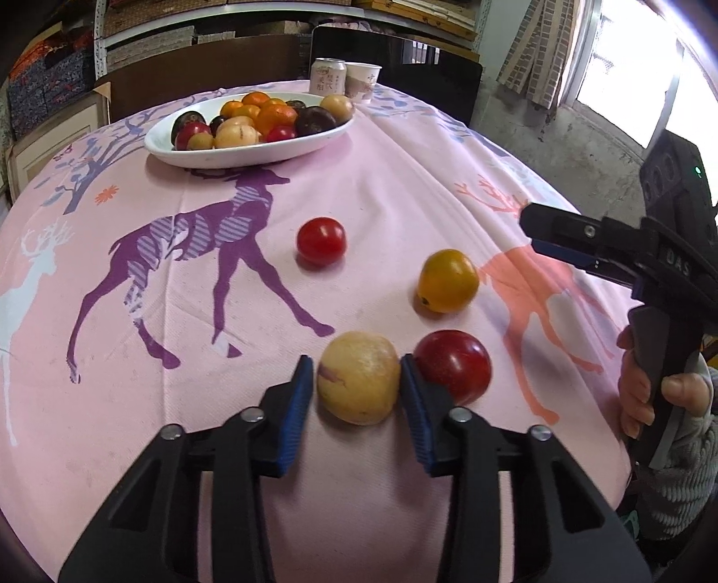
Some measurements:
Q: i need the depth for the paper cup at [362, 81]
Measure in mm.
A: 402
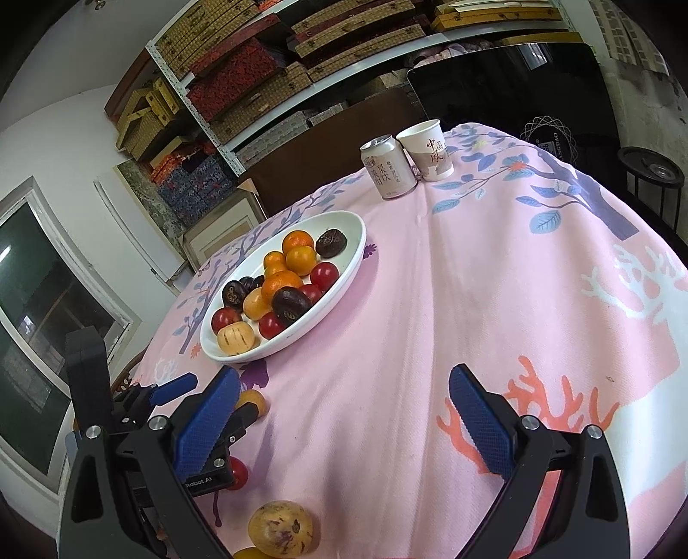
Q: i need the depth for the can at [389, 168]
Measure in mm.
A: 349
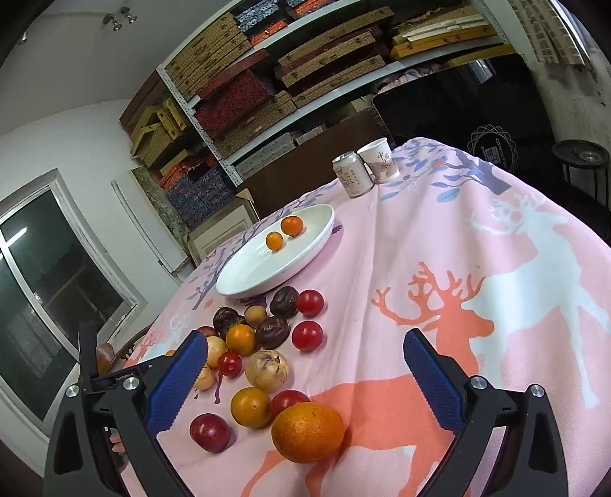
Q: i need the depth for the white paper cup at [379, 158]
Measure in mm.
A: 458
